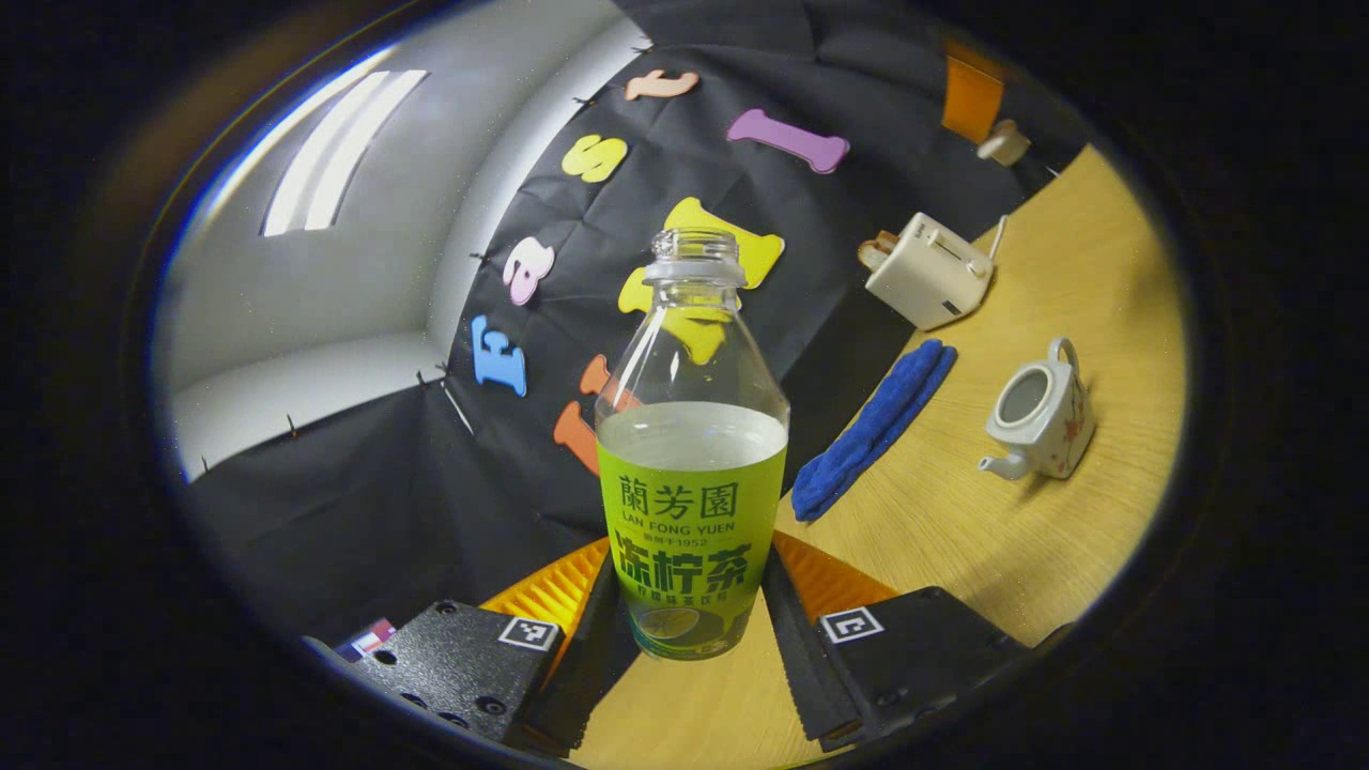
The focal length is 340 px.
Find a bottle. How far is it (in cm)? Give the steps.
Location: (691, 407)
Opposite edges: (598, 443), (786, 443)
Span in the image = 786 - 598 = 188 px
Physical span ≈ 5.4 cm
Distance = focal length · physical span / span in the image = 340 · 5.4 / 188 = 9.8 cm
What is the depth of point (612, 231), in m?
0.762
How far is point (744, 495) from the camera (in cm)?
9.1
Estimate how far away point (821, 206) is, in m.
0.566
